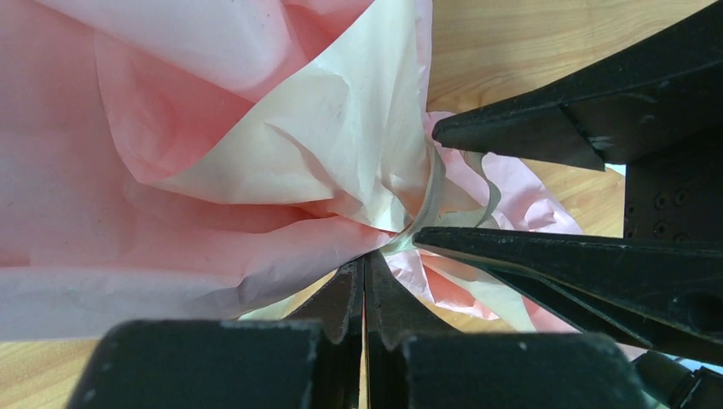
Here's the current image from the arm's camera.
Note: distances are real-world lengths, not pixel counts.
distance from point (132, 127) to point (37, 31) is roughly four centimetres
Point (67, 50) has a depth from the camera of twelve centimetres.
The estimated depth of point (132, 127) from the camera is thirteen centimetres.
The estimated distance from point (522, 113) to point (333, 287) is eight centimetres.
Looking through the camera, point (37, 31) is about eleven centimetres away.
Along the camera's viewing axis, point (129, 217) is thirteen centimetres out.
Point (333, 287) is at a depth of ten centimetres.
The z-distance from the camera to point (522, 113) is eleven centimetres.
